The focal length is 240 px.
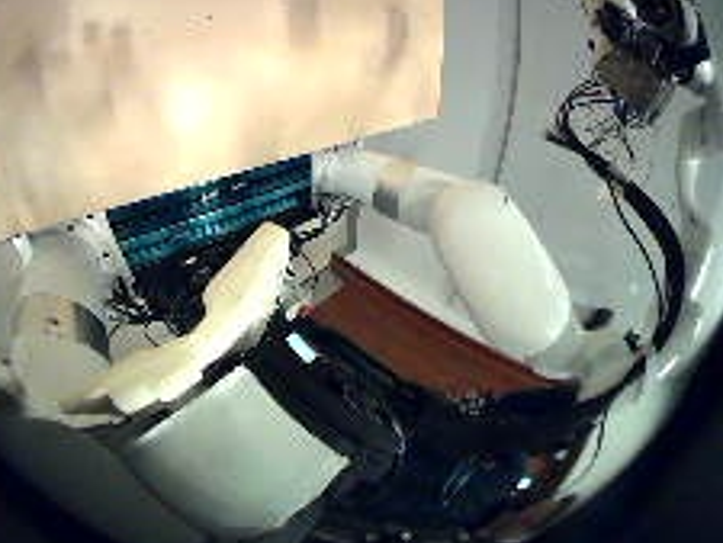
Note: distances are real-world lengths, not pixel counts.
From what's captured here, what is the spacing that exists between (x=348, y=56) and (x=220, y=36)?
0.205m

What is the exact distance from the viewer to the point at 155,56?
102mm

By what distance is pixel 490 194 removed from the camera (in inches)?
10.66

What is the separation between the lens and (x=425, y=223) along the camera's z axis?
328 mm

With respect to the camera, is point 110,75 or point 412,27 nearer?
point 110,75

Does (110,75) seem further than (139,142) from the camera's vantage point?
No

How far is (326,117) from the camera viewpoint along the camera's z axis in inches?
11.78

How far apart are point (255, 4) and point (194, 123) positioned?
0.150 meters

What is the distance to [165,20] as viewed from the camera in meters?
0.083

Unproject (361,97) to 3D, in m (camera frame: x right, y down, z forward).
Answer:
(0.009, -0.276, 0.330)

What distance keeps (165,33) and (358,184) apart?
339mm

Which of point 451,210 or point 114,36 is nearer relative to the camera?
point 114,36

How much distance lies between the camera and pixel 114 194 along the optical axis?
0.159 meters

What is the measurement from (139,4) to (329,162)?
36.3 cm

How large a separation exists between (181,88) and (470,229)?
0.335 meters

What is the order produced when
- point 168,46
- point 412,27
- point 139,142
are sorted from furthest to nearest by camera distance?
point 412,27
point 139,142
point 168,46

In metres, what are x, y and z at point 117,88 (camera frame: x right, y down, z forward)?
(-0.209, -0.124, 0.098)

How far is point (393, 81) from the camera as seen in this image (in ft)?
1.214

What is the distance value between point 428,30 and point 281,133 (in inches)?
18.43

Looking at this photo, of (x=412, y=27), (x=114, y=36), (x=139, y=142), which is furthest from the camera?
(x=412, y=27)

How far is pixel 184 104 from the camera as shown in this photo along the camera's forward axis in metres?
0.153

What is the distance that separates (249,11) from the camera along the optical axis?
0.412ft

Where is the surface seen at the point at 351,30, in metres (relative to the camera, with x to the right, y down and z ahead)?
(0.000, -0.334, 0.230)
